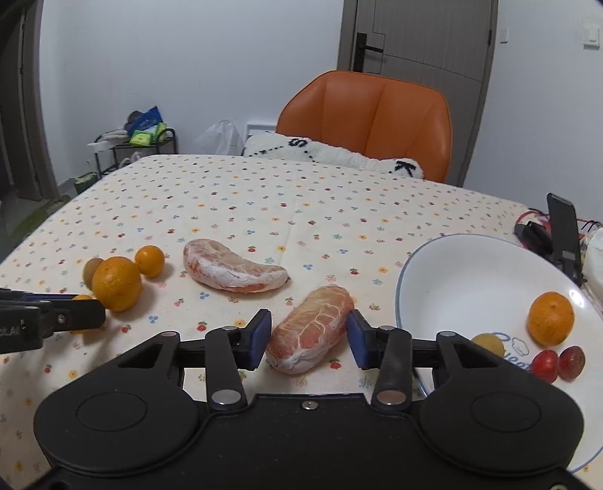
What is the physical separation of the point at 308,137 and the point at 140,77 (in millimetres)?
1570

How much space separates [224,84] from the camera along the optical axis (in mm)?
1425

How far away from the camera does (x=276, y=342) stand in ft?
0.421

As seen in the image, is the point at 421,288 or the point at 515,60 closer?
the point at 421,288

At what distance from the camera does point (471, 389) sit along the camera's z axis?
0.053 metres

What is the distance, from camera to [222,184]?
1.141ft

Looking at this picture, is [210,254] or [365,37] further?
[365,37]

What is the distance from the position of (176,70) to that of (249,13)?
0.581 m

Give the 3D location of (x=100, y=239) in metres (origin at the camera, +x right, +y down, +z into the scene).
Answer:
(-0.218, -0.009, 0.233)

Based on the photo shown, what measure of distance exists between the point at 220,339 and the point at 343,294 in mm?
84

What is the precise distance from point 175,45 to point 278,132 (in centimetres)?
131.6

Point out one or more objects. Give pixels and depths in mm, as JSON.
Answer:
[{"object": "plate", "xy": [470, 279], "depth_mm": 206}]

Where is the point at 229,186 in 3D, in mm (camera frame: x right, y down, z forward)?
(-103, -80, 344)

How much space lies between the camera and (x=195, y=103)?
1.502m

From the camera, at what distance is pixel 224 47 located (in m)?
1.283

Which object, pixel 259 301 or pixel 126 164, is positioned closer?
pixel 259 301

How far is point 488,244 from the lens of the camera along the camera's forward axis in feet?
0.697

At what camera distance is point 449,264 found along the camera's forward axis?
0.203 meters
